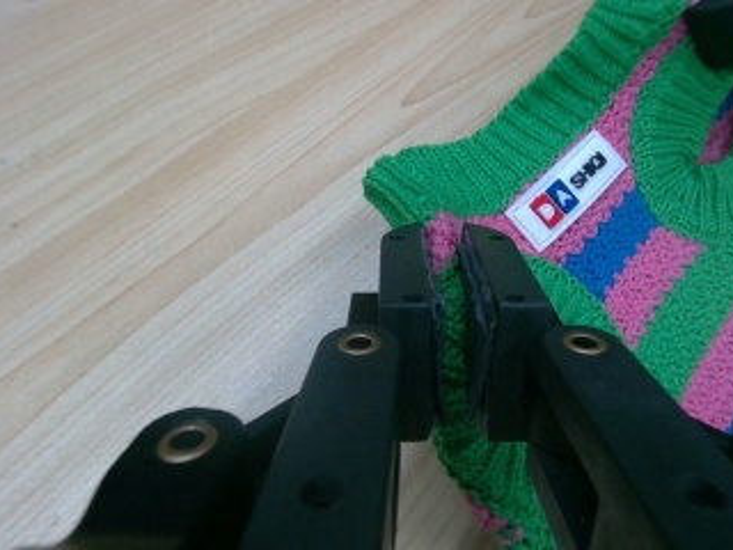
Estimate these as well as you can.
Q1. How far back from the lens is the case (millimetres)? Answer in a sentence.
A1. This photo doesn't show any case.

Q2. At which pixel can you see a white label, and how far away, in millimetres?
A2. (x=566, y=191), 125 millimetres

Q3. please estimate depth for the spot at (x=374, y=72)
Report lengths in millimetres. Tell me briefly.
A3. 198 millimetres from the camera.

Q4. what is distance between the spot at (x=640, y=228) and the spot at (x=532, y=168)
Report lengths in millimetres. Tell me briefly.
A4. Somewhere around 35 millimetres.

